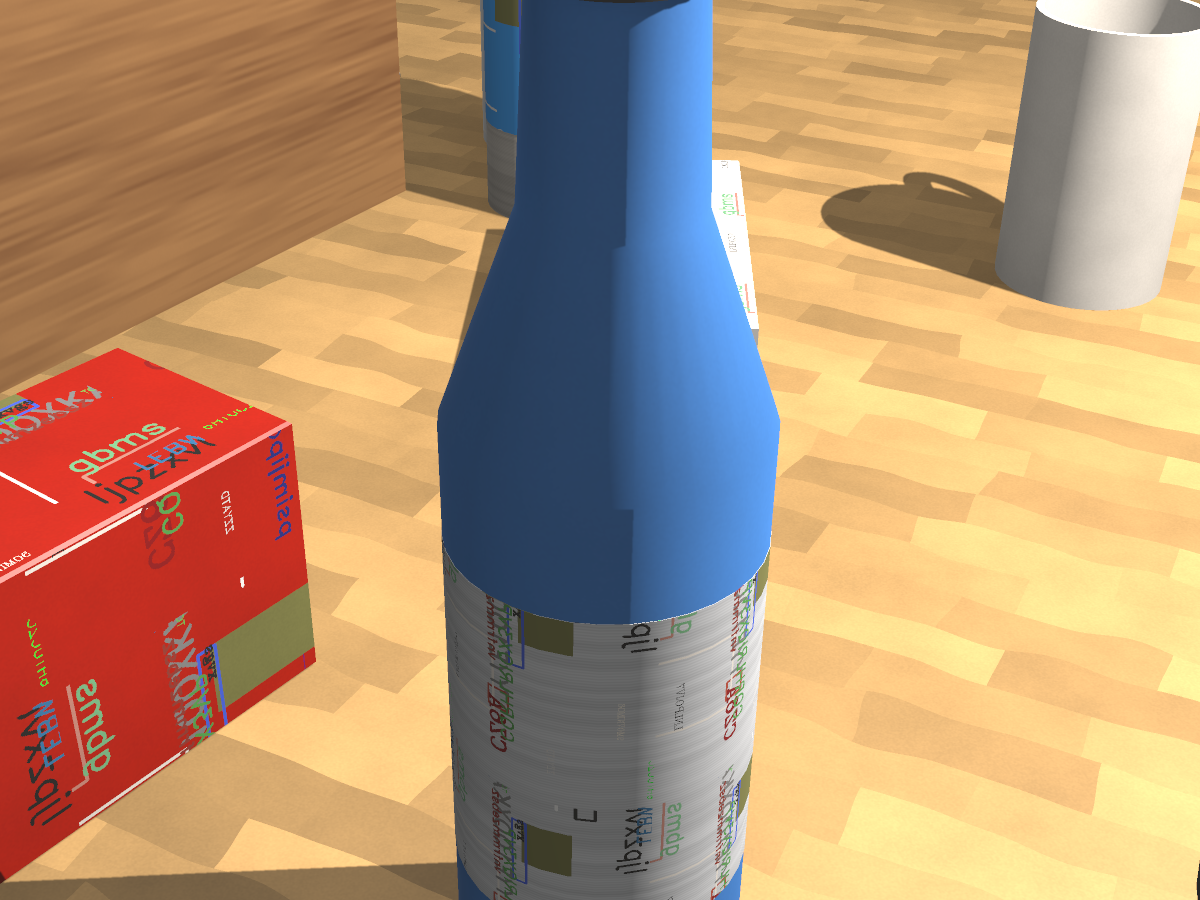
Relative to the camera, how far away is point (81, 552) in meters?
0.35

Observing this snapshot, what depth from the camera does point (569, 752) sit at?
0.901 feet

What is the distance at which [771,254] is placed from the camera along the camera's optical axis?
671 millimetres

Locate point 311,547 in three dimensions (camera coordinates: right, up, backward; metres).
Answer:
(-0.088, -0.030, -0.478)

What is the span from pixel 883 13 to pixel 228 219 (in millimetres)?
526

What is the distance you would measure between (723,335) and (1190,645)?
0.830 feet

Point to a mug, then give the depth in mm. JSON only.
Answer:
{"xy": [1100, 151], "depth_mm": 596}

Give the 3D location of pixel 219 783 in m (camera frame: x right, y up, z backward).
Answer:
(-0.095, -0.083, -0.389)

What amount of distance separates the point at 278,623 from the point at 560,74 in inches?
8.76

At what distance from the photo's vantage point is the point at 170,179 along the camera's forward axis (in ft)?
1.96

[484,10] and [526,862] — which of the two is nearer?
[526,862]

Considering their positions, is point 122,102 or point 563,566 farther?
point 122,102

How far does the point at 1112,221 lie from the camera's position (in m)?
0.61

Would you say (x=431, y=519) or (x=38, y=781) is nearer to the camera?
(x=38, y=781)

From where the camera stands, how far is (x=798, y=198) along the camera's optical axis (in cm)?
72.6

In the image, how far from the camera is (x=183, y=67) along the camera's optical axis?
0.59 m

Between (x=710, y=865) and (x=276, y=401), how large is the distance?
1.001ft

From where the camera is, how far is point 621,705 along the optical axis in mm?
269
